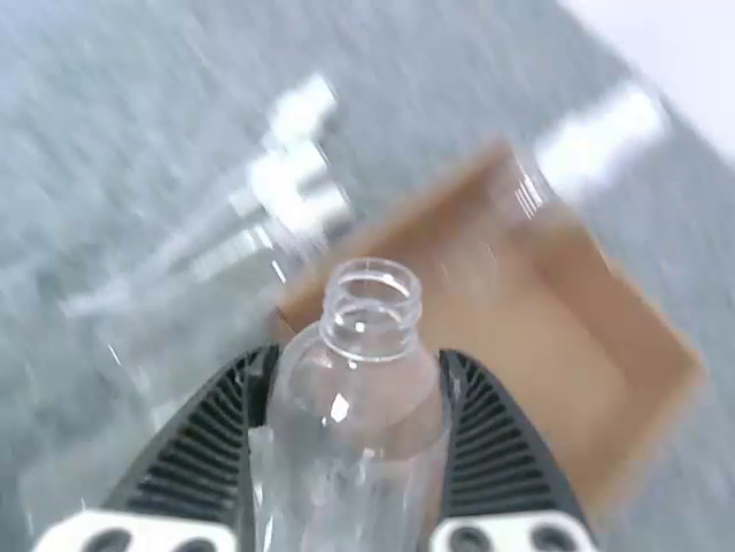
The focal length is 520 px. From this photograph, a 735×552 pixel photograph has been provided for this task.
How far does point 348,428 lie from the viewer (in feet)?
0.37

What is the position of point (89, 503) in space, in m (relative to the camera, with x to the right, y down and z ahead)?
(-0.126, 0.098, 0.226)

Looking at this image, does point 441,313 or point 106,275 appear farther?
point 441,313

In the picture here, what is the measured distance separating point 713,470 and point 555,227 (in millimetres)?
178

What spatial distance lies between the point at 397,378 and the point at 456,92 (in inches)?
12.34

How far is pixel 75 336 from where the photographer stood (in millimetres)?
250

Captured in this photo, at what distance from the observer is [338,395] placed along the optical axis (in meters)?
0.11

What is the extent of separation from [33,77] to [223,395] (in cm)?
28.9

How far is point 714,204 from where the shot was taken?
1.336 ft

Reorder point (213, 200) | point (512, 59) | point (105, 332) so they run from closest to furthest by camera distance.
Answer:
point (105, 332), point (213, 200), point (512, 59)

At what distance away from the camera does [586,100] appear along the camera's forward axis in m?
0.41

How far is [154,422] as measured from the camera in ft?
0.80

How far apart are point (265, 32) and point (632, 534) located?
0.38m

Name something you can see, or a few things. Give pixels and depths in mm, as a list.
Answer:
- held bottle (370,304): 108 mm

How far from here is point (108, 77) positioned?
12.14 inches

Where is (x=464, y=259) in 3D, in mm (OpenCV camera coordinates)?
(54, -11, 322)

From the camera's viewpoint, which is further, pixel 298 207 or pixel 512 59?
pixel 512 59

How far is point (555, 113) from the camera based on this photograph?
1.307 ft
